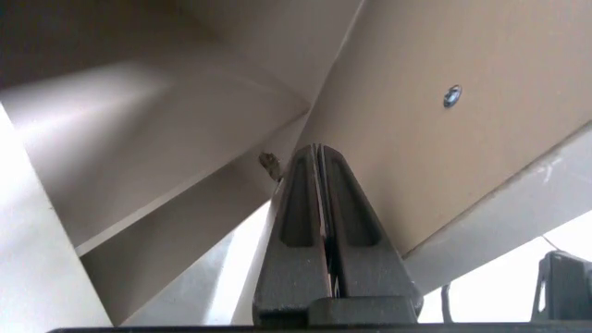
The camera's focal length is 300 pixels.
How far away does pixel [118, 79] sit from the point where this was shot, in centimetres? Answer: Looks like 41.3 centimeters.
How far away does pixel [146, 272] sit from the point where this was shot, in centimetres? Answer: Looks like 53.1 centimeters.
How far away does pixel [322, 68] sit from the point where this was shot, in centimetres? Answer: Looks like 46.0 centimeters.
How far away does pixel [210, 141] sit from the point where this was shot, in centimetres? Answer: Looks like 39.2 centimeters.
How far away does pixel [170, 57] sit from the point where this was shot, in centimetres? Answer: Looks like 47.6 centimeters.
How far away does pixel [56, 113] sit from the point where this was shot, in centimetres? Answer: Looks like 34.8 centimeters.
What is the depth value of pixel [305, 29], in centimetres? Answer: I'd say 44.5 centimeters.
